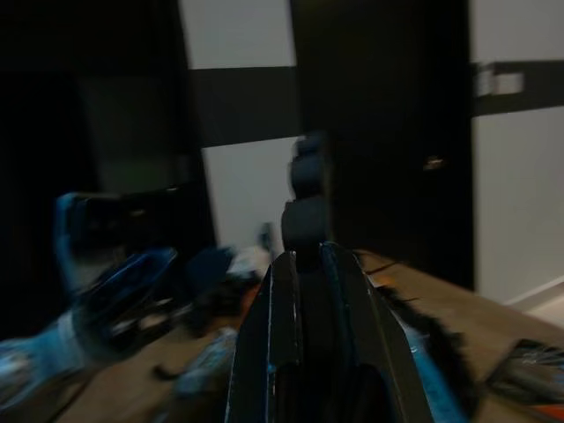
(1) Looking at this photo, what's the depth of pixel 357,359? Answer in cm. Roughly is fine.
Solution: Roughly 6 centimeters from the viewpoint.
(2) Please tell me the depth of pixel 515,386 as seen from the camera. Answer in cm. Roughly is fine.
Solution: Around 41 centimeters.
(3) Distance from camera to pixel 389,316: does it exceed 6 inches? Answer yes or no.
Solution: no
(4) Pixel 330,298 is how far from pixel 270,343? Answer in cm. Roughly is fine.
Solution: Best guess: 2 centimeters.
